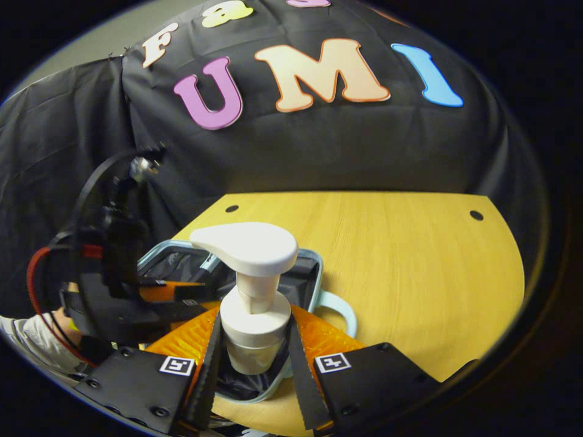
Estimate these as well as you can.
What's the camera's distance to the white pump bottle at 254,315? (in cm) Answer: Approximately 10.1cm.
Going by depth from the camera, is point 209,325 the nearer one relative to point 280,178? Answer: Yes.
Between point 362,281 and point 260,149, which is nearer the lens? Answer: Point 362,281.
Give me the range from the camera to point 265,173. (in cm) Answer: Approximately 73.3cm.
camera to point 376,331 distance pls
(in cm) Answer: Approximately 25.6cm.
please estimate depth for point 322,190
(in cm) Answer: Approximately 71.6cm.
